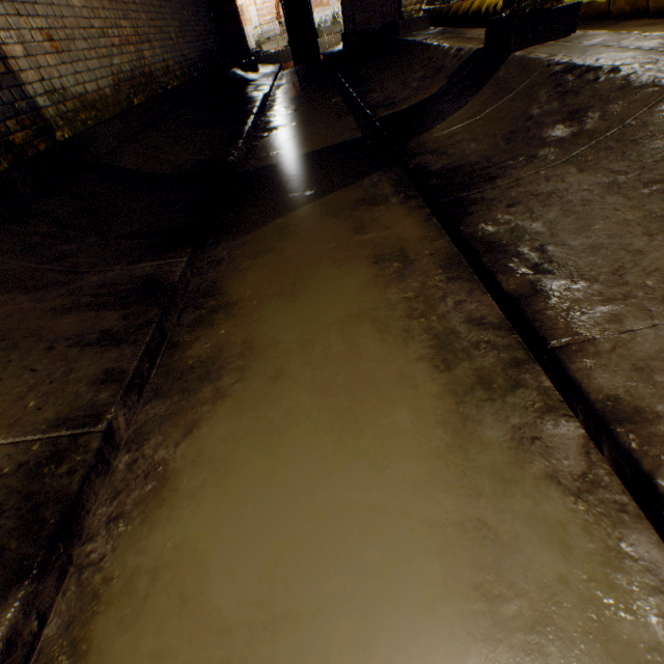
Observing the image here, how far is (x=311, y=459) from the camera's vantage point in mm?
1142

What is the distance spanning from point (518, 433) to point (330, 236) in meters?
1.67

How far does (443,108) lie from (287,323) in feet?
10.1

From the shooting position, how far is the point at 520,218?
1.70m

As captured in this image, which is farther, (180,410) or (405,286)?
(405,286)

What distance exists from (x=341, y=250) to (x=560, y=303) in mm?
1242

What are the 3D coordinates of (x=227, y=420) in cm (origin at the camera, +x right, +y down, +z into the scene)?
(-42, 36, 133)

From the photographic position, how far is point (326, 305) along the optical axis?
1735mm

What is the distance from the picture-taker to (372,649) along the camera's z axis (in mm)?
774

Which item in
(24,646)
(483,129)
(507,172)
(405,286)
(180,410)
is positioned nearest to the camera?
(24,646)

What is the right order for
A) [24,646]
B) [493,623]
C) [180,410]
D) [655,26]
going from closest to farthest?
[493,623], [24,646], [180,410], [655,26]

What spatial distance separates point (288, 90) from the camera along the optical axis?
8.00m

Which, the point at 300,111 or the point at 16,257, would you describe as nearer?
the point at 16,257

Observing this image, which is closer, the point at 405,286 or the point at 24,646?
the point at 24,646

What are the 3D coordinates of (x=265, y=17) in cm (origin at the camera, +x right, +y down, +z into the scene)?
(-423, -1990, 2098)

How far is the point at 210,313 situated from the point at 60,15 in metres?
4.32

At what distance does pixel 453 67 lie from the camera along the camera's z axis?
3910 mm

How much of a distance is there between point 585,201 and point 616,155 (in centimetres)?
39

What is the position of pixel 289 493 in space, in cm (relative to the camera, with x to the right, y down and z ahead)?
(-14, 52, 107)

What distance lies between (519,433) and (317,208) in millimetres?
2186

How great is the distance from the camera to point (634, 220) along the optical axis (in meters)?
1.43

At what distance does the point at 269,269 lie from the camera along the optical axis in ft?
6.96

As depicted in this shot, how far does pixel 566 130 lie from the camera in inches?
81.7
